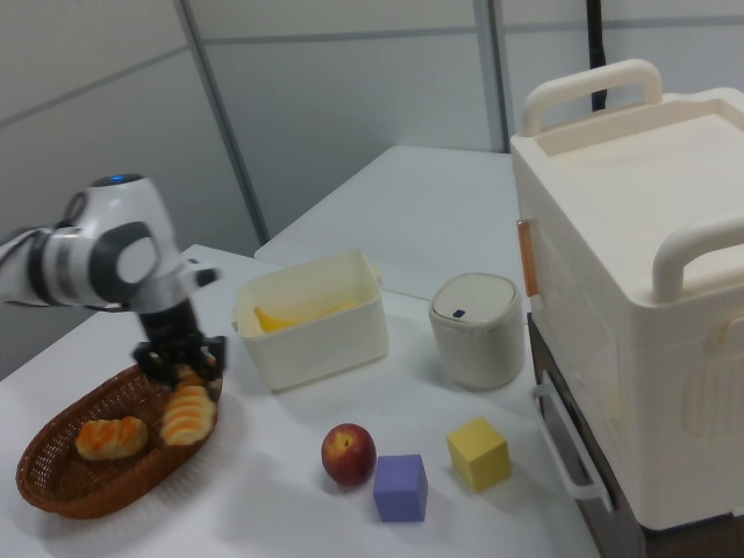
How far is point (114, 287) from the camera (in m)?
0.826
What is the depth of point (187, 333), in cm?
98.0
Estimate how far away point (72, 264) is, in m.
0.813
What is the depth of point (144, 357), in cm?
102.2
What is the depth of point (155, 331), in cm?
96.4
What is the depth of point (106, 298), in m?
0.830
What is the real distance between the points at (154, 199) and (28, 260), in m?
0.166
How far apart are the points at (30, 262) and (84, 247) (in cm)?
7.5
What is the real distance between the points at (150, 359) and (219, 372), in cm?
10.8
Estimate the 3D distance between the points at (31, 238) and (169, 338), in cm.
22.0
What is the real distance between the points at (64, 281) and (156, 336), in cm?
17.6
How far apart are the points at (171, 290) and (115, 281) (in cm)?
12.0
